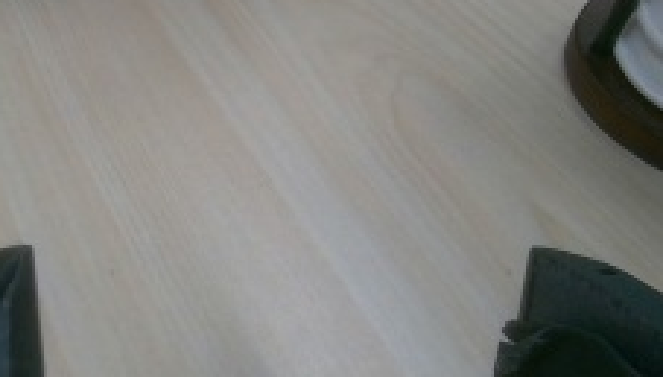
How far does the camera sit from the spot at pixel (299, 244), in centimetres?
19.5 centimetres
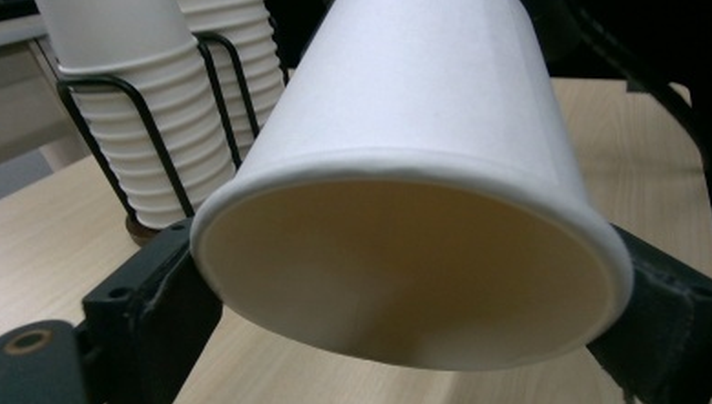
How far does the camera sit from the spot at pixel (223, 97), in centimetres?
30.4 centimetres
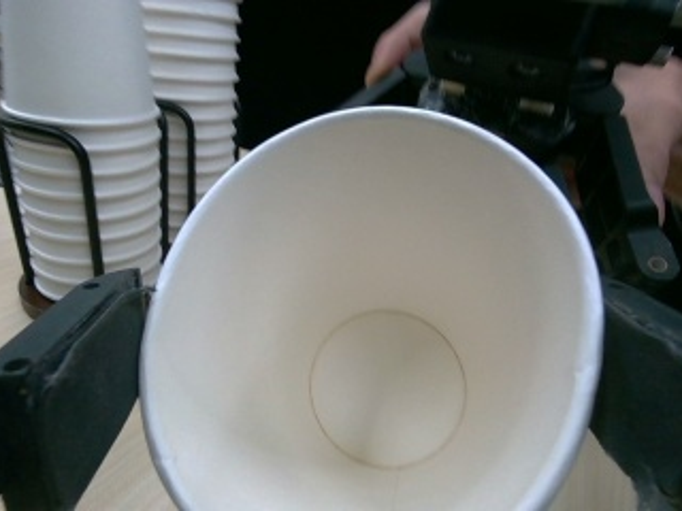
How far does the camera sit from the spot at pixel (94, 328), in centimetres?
6.9 centimetres
